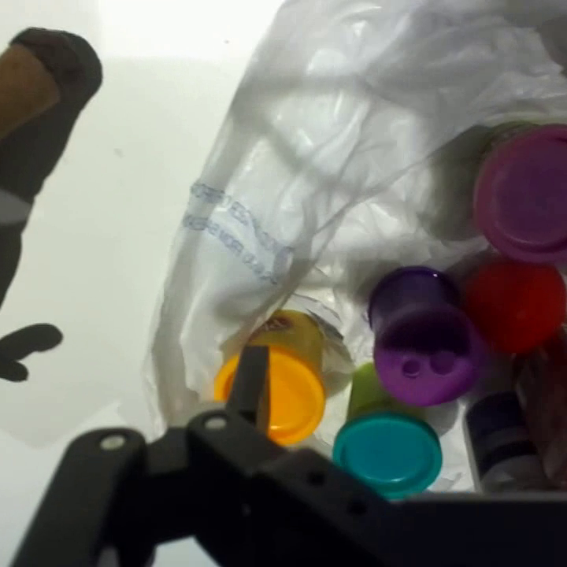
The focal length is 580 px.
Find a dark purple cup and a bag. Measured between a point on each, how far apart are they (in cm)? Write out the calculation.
Dark purple cup: at (431, 357), depth ≈ 23.5 cm
Bag: at (331, 195), depth ≈ 22.5 cm
Offset across the image ≈ 7.6 cm
Depth offset = 23.5 − 22.5 = 1.0 cm
Distance = √(offset across the image² + depth offset²) = √(7.6² + 1.0²) = 7.7 cm
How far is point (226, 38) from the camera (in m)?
0.246
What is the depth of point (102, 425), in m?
0.362
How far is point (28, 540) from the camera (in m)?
0.084
